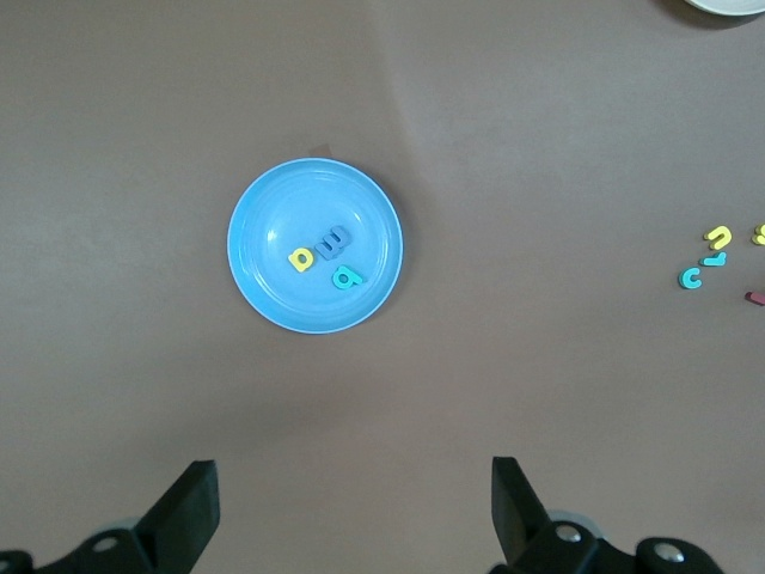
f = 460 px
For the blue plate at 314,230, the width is 7.8 inches.
